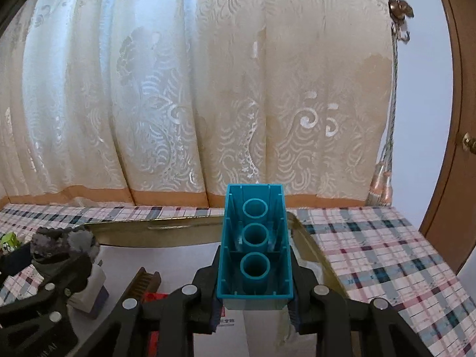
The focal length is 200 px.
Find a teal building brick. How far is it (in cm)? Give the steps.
Pixel: (255, 247)
Endpoints: (219, 247), (290, 247)
Size in pixels = 290 - 219 = 71 px
True size: about 3.2 cm
Distance from the camera = focal length * true size / size in pixels = 200 * 3.2 / 71 = 9.0 cm
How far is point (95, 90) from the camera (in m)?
0.210
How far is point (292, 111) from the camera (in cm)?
25.6
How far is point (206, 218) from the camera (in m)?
0.237
